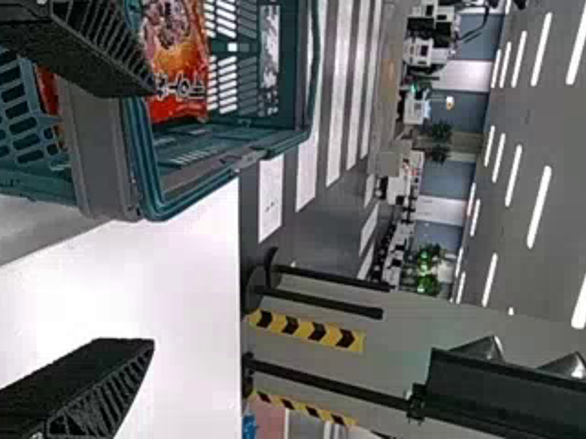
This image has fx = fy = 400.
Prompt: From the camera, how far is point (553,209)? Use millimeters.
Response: It's 5142 millimeters away.

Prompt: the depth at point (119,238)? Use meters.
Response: The camera is 0.427 meters from point (119,238).

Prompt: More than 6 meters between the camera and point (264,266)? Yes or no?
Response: no

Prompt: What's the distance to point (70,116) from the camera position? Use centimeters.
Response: Depth: 20.4 centimeters.

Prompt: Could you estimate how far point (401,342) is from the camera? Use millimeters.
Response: About 2581 millimeters.

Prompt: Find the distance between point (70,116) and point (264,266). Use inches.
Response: Just about 108.5 inches.

